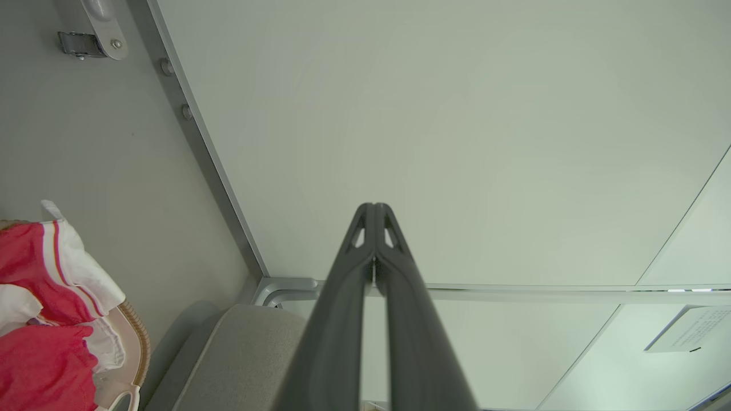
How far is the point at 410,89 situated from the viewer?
0.53 m

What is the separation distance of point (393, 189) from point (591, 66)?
0.43 meters

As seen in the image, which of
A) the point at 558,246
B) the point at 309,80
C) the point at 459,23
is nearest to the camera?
the point at 459,23

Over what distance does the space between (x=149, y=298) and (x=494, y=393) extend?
1.34 m

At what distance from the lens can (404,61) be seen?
0.50m

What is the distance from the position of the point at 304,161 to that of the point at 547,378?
4.067 ft

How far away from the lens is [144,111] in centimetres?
53.6

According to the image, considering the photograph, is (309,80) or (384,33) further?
(309,80)

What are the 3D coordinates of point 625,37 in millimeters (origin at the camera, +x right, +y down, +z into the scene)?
(414, -254, 420)

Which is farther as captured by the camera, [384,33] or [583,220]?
[583,220]

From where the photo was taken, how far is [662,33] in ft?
1.34

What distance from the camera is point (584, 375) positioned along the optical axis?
1.01m

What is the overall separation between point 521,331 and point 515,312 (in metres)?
0.11

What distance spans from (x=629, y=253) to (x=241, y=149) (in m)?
0.98

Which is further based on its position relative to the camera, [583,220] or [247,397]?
[583,220]

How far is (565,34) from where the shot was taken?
43.3 cm

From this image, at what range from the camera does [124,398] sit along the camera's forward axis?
1.179 feet

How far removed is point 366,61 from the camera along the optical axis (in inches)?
19.88

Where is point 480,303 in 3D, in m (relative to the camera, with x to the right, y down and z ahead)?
(0.346, 0.328, 0.841)

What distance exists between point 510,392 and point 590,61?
1.29m

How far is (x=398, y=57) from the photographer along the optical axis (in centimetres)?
49.4

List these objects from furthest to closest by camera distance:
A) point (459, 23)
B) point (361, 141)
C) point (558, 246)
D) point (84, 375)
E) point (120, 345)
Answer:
point (558, 246)
point (361, 141)
point (459, 23)
point (120, 345)
point (84, 375)

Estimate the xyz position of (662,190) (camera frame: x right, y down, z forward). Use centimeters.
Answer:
(62.7, -1.1, 55.9)
